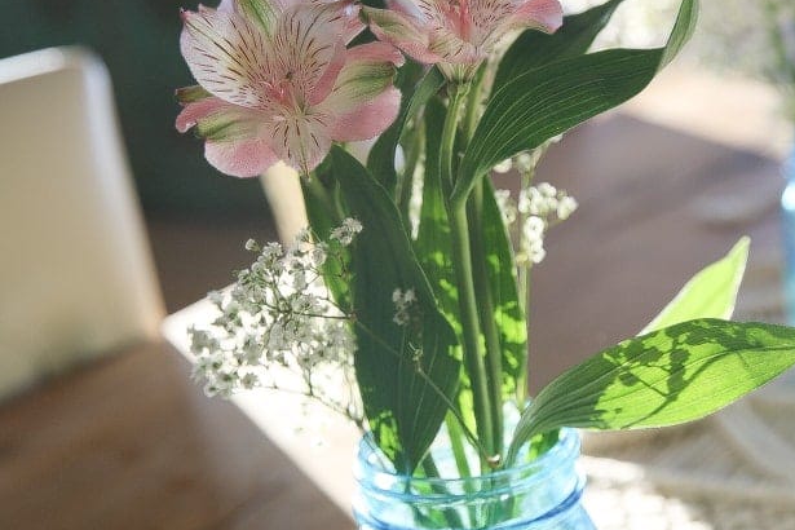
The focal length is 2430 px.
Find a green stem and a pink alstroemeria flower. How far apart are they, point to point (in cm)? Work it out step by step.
Green stem: pixel (467, 281), depth ≈ 80.9 cm
Pink alstroemeria flower: pixel (282, 73), depth ≈ 74.4 cm
Difference across the image ≈ 8.5 cm
Depth difference = 80.9 − 74.4 = 6.5 cm
Distance = √(difference across the image² + depth difference²) = √(8.5² + 6.5²) = 10.7 cm
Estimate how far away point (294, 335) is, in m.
0.776
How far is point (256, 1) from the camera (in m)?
0.730
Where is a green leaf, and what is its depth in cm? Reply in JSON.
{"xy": [666, 375], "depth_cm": 80.5}
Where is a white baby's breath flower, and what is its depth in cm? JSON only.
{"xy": [281, 327], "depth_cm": 77.3}
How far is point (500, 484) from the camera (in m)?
0.809
